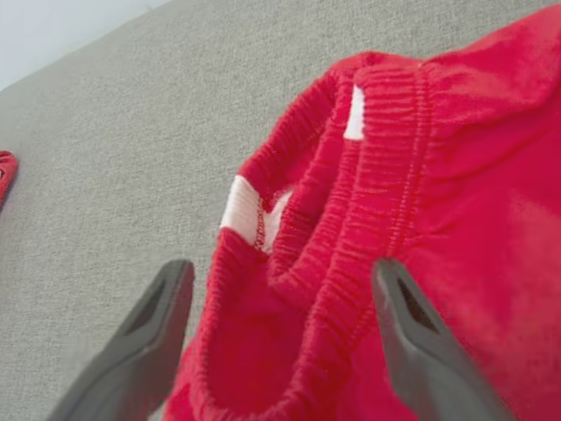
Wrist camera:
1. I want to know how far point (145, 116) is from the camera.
The depth is 11.1 in.
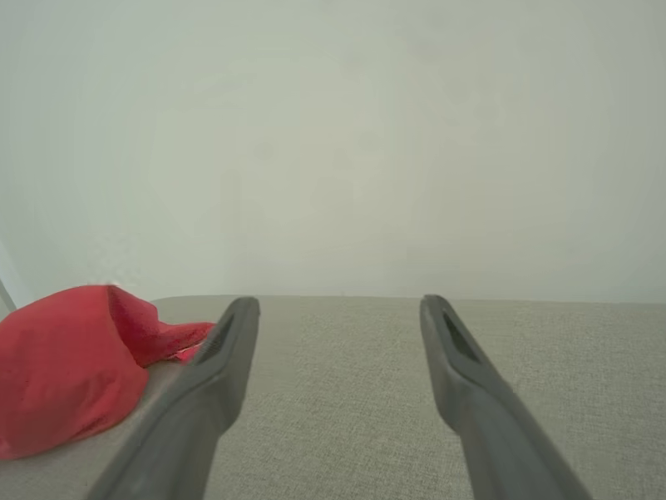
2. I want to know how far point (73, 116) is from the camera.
The depth is 28.2 in.
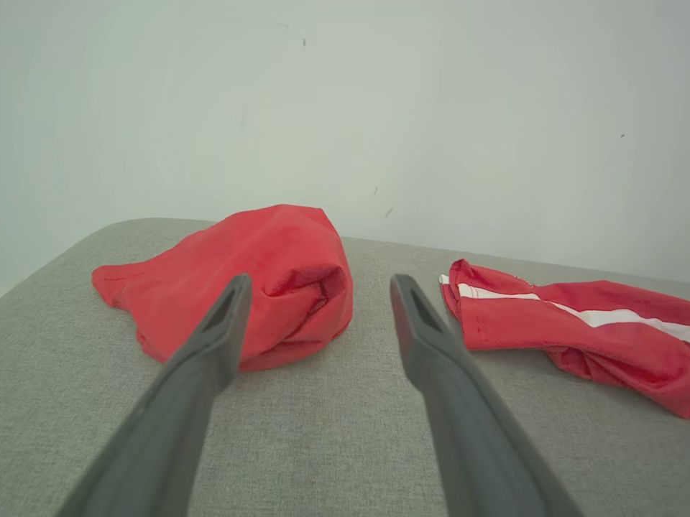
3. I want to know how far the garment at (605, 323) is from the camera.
The depth is 13.2 in.
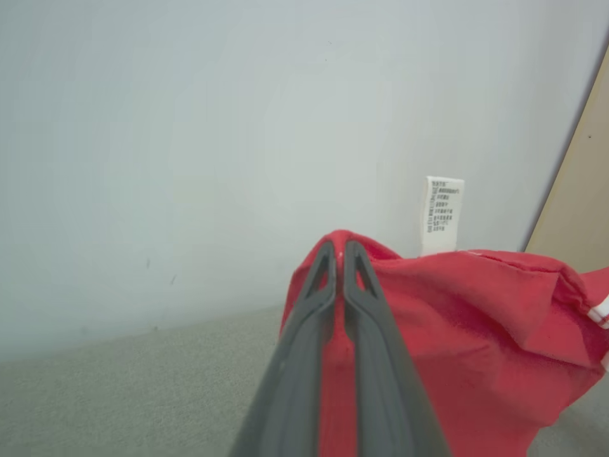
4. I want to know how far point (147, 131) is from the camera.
The depth is 15.4 in.
